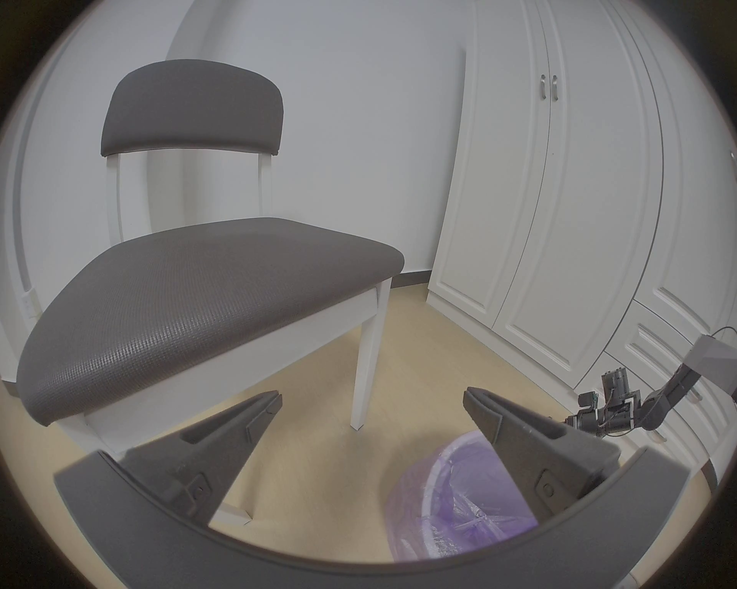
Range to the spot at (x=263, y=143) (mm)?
I'd say 338 millimetres.
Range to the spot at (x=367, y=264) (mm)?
I'd say 188 millimetres.
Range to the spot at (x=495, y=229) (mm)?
I'd say 661 millimetres.
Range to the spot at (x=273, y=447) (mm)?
I'd say 355 millimetres.
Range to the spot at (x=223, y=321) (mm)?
I'd say 91 millimetres.
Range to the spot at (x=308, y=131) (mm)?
I'd say 593 millimetres.
